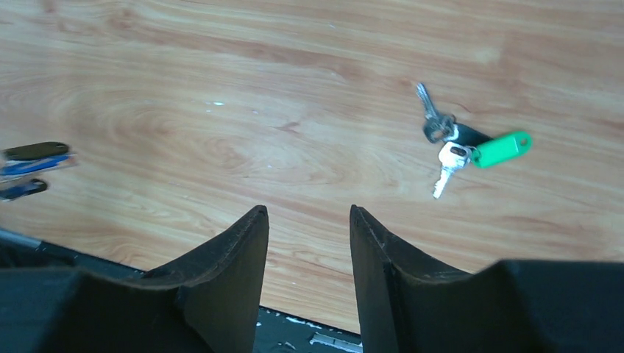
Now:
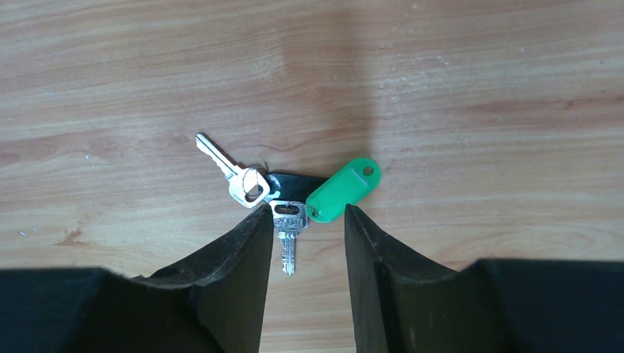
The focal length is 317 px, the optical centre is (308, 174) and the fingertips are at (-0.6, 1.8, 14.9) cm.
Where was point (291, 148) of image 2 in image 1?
[477, 112]
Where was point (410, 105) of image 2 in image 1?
[567, 108]
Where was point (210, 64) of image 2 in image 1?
[451, 42]
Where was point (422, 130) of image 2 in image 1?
[569, 127]
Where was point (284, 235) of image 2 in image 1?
[446, 169]
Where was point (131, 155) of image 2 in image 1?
[365, 82]
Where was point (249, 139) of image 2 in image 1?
[452, 97]
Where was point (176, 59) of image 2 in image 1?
[430, 32]
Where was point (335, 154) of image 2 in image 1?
[505, 125]
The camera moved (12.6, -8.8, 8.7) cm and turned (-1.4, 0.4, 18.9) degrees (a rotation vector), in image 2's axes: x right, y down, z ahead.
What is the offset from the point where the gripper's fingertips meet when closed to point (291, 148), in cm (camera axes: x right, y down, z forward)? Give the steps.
Same point in image 1: (477, 112)
Lens distortion: small
Corrected for the turn = (477, 112) rotated by (1.4, -0.4, -18.9) degrees = (445, 53)
Parallax in x = 445 - 291 = 154 px
Pixels from centre = 445 - 308 = 137 px
Depth = (focal length × move right - pixels from centre × move ahead) / parallax = (317 × 12.6 - 137 × 8.7) / 154 = (3994.2 - 1191.9) / 154 = 2802.3 / 154 = 18.2 cm
Right of the camera = (x - centre x) × depth / focal length = (291 - 308) × 18.2 / 317 = -1.0 cm
Down from the camera = (y - centre y) × depth / focal length = (148 - 174) × 18.2 / 317 = -1.5 cm
Offset = (right, down, depth) - fingertips = (-1.0, -1.5, 18.2) - (-0.6, 1.8, 14.9) = (-0.4, -3.3, 3.3) cm
Between the fingers? no
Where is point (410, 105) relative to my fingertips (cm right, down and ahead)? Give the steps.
Same point in image 1: (567, 108)
Lens distortion: small
Corrected for the turn = (567, 108) rotated by (1.4, -0.4, -18.9) degrees = (529, 20)
Parallax in x = 529 - 410 = 119 px
Pixels from centre = 529 - 308 = 221 px
Depth = (focal length × move right - pixels from centre × move ahead) / parallax = (317 × 12.6 - 221 × 8.7) / 119 = (3994.2 - 1922.7) / 119 = 2071.5 / 119 = 17.4 cm
Right of the camera = (x - centre x) × depth / focal length = (410 - 308) × 17.4 / 317 = 5.6 cm
Down from the camera = (y - centre y) × depth / focal length = (105 - 174) × 17.4 / 317 = -3.8 cm
Offset = (right, down, depth) - fingertips = (5.6, -3.8, 17.4) - (-0.6, 1.8, 14.9) = (6.2, -5.6, 2.5) cm
Between the fingers? no
